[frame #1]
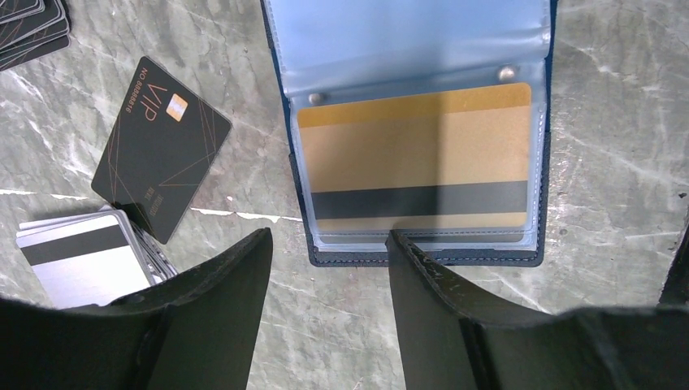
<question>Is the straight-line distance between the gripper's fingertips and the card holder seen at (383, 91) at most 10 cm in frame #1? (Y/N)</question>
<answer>Y</answer>
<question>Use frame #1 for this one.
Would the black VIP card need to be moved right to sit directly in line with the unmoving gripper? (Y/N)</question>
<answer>Y</answer>
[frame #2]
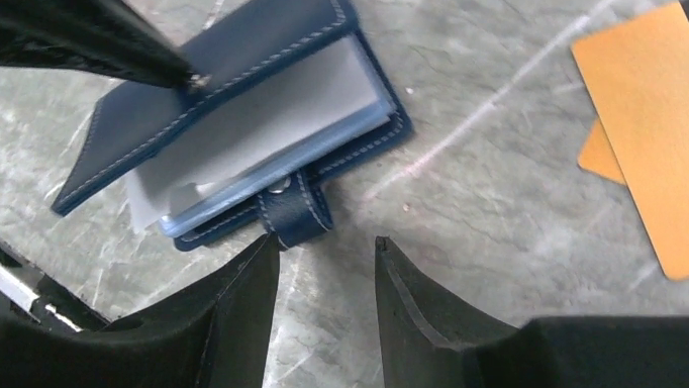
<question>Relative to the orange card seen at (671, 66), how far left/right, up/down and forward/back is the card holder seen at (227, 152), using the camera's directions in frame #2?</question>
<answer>left: 14.9 cm, down: 2.7 cm, forward: 1.2 cm</answer>
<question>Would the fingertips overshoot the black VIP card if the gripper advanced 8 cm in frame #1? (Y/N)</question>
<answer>Y</answer>
